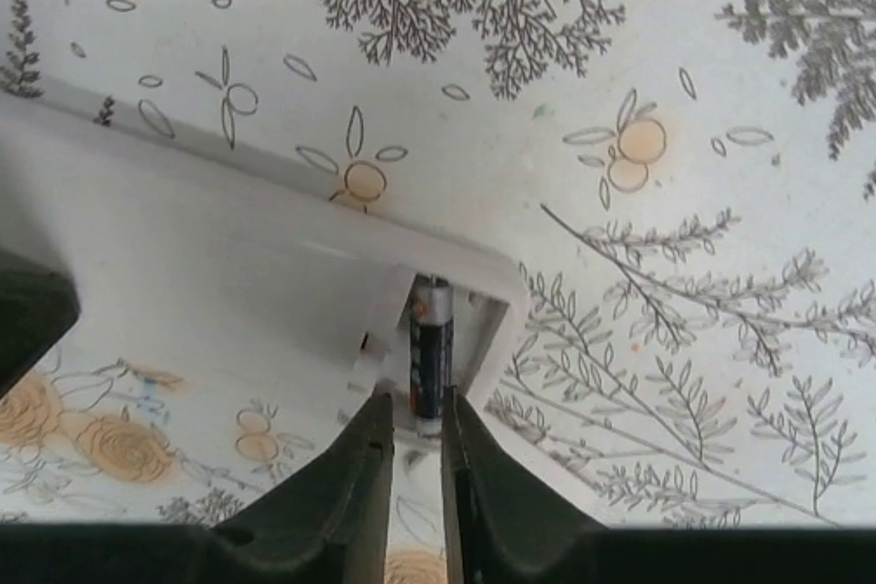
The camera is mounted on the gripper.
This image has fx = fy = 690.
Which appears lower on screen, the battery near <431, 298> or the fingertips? the fingertips
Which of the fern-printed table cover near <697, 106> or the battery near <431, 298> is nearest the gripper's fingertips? the battery
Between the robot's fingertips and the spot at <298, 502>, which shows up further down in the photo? the spot at <298, 502>
